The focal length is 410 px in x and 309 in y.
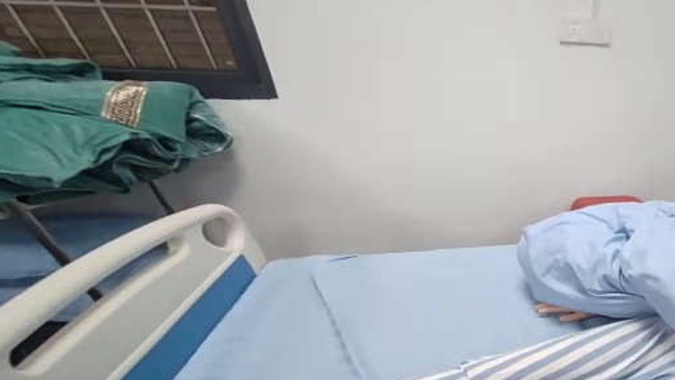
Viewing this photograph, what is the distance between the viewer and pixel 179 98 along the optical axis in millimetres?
1464

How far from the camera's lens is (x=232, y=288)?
108.4 centimetres

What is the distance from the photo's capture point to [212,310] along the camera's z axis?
1001 mm

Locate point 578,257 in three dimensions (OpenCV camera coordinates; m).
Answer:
(0.411, 0.146, 0.641)

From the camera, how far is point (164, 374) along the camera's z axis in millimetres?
830

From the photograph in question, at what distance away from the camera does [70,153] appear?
1227 millimetres

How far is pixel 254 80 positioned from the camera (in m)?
1.586

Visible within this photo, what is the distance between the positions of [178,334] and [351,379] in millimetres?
345

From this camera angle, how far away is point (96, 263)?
0.811m

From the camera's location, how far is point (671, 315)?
42.8 centimetres

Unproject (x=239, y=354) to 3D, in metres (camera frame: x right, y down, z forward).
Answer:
(-0.180, 0.408, 0.859)

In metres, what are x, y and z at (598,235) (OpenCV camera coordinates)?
(0.452, 0.092, 0.644)

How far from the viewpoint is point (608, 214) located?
0.723 meters
